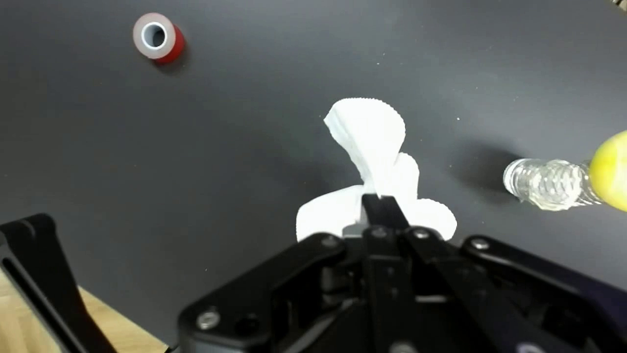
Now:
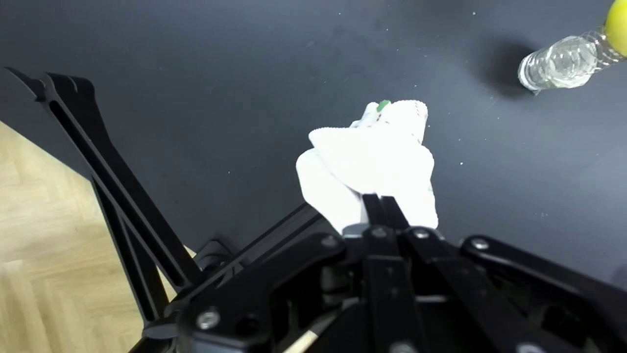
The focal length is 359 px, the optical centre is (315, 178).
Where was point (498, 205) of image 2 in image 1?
hidden
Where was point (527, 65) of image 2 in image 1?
[513, 172]
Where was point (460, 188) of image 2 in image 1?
hidden
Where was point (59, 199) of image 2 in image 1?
hidden
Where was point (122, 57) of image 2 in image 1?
[99, 153]
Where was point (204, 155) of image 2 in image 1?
[182, 252]
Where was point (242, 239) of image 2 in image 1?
hidden
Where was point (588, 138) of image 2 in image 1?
[575, 243]
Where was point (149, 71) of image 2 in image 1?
[126, 168]
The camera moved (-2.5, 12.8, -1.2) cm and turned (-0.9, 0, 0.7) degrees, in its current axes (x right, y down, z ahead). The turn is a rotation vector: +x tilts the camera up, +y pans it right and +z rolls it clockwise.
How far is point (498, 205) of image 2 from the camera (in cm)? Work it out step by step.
Match in image 1: hidden, so can't triangulate
Depth ≈ 50.0 cm
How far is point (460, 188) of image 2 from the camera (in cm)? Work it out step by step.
Match in image 1: hidden, so can't triangulate
Depth ≈ 49.9 cm
